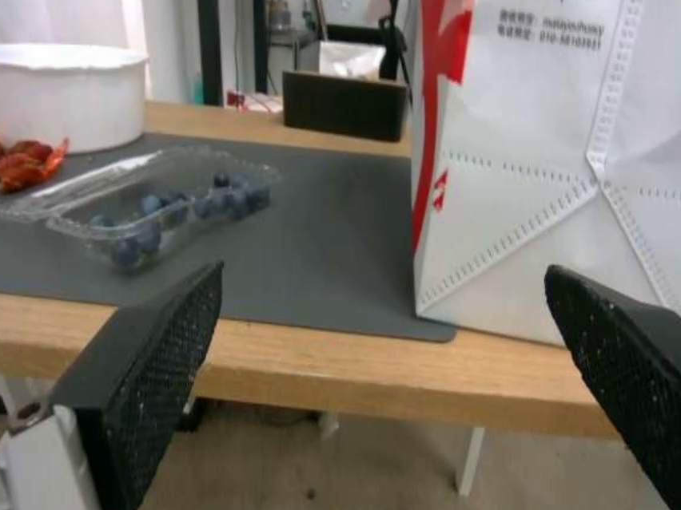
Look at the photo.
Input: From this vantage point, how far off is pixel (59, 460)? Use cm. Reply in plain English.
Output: The estimated depth of pixel (59, 460) from the camera is 6.3 centimeters.
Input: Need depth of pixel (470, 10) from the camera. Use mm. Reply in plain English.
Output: Relative to the camera, pixel (470, 10) sits at a depth of 217 millimeters.
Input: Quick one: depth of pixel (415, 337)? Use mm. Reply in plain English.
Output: Pixel (415, 337) sits 269 millimeters from the camera.
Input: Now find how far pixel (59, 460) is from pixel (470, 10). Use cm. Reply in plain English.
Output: The distance of pixel (470, 10) from pixel (59, 460) is about 23.3 centimeters.
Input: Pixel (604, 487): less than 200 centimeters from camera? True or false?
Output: True
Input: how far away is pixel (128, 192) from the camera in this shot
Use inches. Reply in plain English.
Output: The z-distance from the camera to pixel (128, 192) is 17.2 inches.
